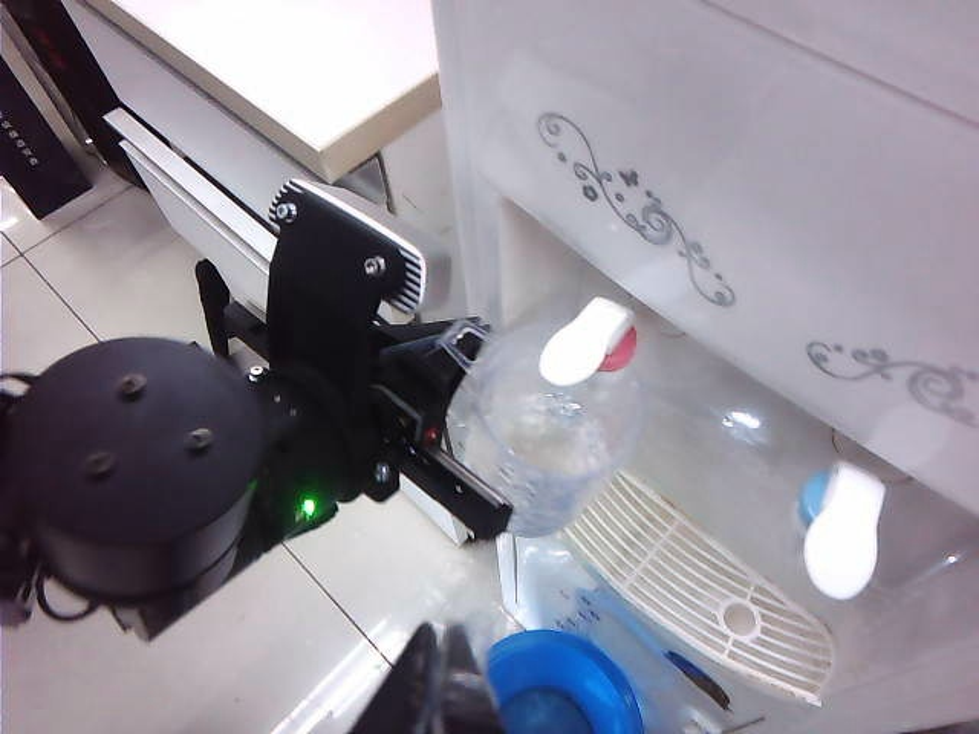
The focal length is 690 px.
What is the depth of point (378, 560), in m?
1.049
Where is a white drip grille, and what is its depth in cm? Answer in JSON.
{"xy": [661, 561], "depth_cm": 42.5}
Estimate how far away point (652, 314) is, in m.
0.295
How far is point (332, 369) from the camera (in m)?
0.264
